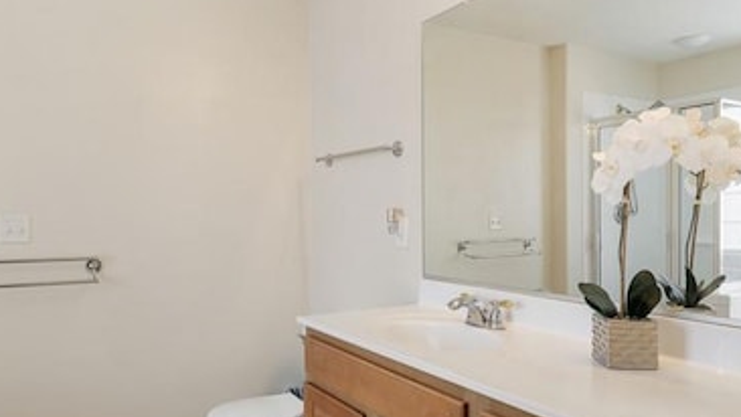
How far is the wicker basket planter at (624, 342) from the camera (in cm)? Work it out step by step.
Edges: (590, 342), (658, 342)
Actual size ≈ 15.0 cm
Size in pixels = 658 - 590 = 68 px
Focal length ≈ 550 px
Distance = focal length * actual size / size in pixels = 550 * 15.0 / 68 = 121.3 cm
